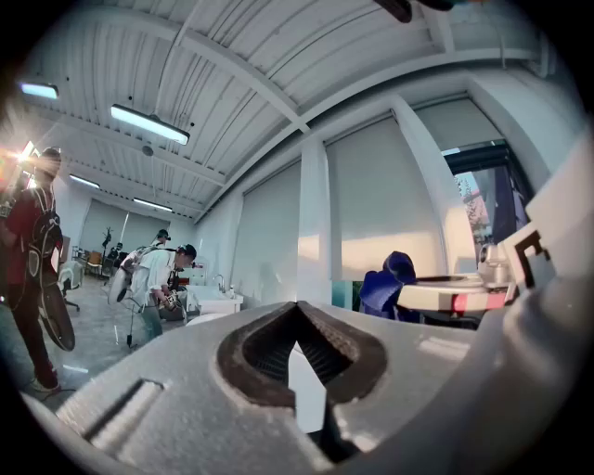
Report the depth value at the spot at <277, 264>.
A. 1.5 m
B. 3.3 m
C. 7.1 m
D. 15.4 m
A.
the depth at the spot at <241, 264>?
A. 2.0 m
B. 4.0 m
A.
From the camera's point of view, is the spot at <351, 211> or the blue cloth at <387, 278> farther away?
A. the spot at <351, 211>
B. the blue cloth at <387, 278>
A.
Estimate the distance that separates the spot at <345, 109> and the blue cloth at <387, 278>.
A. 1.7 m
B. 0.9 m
A.
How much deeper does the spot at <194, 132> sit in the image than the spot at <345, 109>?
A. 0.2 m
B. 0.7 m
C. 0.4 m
C.
